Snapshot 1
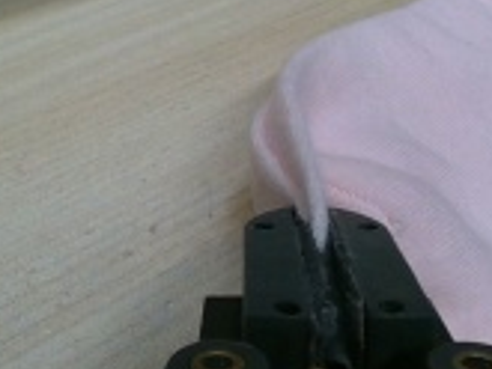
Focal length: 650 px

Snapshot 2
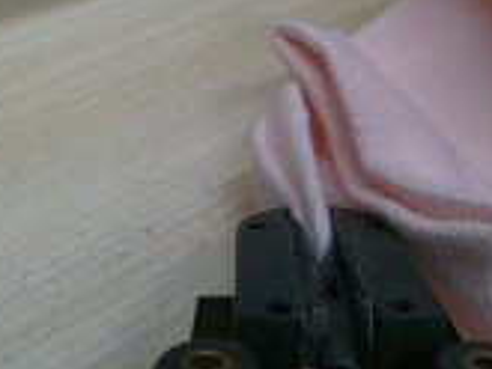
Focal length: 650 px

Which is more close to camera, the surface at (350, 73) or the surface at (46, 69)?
surface at (350, 73)
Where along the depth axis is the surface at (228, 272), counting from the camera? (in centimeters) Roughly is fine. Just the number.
12
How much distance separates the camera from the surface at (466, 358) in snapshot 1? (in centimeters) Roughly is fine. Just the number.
7
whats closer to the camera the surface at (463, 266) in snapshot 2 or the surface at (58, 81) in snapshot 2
surface at (463, 266) in snapshot 2
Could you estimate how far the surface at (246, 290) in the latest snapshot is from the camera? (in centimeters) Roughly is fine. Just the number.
7
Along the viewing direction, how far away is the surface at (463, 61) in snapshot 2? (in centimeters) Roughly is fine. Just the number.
12
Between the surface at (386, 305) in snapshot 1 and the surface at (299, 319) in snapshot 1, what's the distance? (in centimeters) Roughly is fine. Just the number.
1
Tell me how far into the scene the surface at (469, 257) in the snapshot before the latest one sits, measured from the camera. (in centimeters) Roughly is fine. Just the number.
10
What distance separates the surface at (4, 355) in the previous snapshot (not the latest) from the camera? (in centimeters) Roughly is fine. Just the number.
10
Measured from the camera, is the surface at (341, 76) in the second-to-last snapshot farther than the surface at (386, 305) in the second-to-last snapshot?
Yes.
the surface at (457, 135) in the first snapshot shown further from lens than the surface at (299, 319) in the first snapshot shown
Yes.
